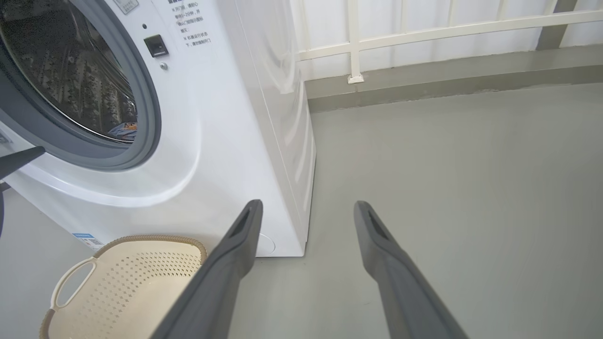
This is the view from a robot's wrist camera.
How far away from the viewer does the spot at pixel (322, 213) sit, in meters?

0.572 m

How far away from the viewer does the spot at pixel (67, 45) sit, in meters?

0.457 m

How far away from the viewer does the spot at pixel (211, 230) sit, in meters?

0.443 m

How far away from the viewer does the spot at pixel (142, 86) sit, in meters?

0.282 m

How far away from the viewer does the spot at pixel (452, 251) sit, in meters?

0.437 m

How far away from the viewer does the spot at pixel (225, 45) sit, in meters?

0.231 m

